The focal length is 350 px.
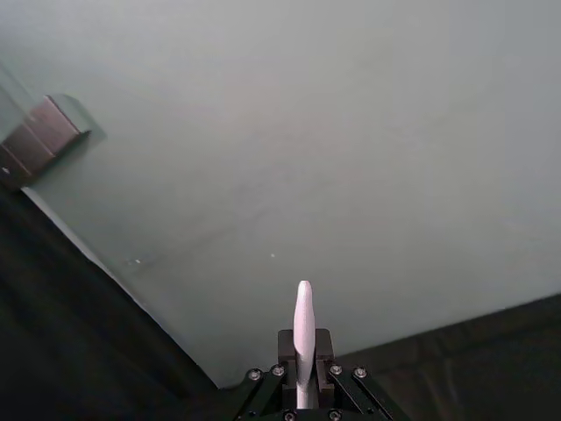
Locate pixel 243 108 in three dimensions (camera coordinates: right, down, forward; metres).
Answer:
(-0.069, -0.193, 0.648)

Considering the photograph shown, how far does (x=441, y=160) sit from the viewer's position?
2.064ft

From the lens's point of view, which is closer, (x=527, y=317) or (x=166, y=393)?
(x=527, y=317)

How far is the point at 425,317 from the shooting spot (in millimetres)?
795

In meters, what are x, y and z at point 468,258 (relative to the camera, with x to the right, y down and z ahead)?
(0.390, 0.098, 0.709)

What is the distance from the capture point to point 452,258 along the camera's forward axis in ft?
2.345

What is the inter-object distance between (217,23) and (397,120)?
355 millimetres

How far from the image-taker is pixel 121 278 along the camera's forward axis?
0.912 m

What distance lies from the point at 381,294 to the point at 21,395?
833 mm

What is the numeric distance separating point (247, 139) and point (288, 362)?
0.575 meters

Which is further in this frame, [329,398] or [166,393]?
[166,393]

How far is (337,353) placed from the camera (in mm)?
892

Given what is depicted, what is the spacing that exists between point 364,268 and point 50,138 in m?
0.717

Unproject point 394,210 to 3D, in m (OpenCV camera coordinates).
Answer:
(0.228, -0.002, 0.689)

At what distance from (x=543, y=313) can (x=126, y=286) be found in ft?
2.929

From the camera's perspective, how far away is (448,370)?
0.367m

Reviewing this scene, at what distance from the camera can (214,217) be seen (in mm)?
770

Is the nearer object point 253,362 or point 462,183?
point 462,183

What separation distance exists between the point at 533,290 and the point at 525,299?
2.6cm

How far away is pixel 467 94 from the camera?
57.4cm

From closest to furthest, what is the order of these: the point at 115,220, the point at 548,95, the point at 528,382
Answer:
1. the point at 528,382
2. the point at 548,95
3. the point at 115,220

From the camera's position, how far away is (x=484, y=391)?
13.02 inches

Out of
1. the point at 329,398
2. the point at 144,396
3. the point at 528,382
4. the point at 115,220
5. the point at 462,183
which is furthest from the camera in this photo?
the point at 144,396
